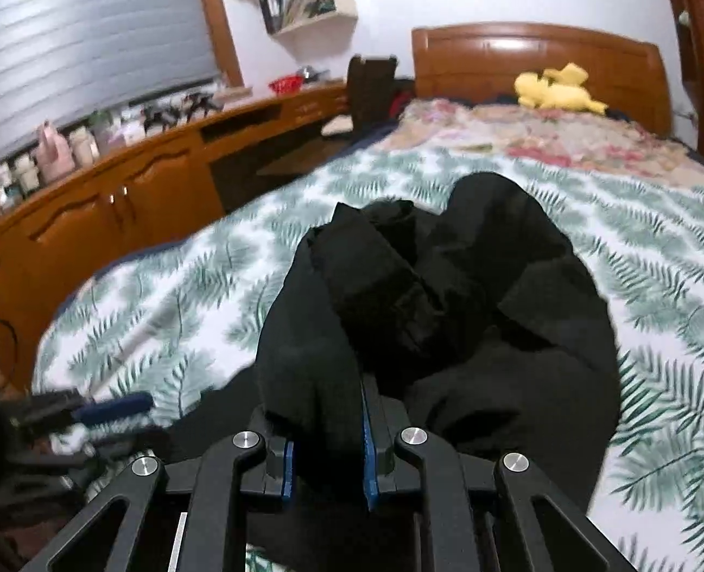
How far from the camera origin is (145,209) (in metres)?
0.93

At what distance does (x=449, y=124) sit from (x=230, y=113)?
2.983 feet

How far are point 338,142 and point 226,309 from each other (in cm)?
127.4

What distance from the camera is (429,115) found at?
4.381 feet

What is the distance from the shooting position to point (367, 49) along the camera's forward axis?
1.69 meters

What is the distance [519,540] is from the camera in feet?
0.15

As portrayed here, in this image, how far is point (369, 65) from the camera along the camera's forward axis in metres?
1.13

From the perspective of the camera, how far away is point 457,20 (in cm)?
135.2

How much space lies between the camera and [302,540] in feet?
0.43

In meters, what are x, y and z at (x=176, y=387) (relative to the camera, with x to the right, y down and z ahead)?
(-0.170, 0.099, 0.283)

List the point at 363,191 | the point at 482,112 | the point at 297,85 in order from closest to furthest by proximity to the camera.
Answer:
the point at 363,191
the point at 482,112
the point at 297,85

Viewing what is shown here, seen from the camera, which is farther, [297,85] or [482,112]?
[297,85]

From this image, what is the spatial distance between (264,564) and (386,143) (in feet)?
3.85

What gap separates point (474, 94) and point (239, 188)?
4.194ft

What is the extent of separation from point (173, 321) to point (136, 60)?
1.54m

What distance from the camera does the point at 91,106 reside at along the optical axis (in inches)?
38.21

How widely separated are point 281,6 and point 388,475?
2.33m

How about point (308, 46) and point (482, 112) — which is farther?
point (308, 46)

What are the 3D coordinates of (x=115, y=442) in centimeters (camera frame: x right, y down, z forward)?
(-12.7, 8.6, 13.3)

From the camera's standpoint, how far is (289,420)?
85 mm

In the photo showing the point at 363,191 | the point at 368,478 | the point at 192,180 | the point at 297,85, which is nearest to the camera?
the point at 368,478

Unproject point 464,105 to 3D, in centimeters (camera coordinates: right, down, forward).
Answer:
(56.0, -86.8, 138.4)

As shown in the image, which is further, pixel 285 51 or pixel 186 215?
pixel 285 51
